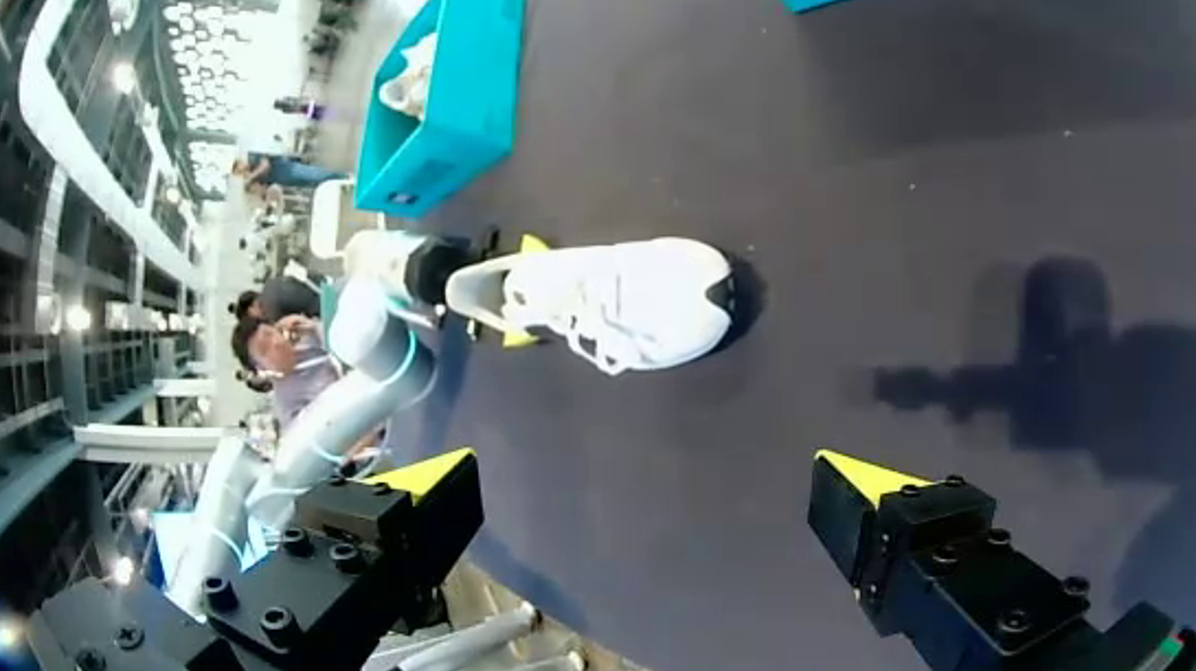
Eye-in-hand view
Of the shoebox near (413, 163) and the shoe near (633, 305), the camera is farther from the shoebox.
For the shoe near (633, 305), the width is 9.5 cm.
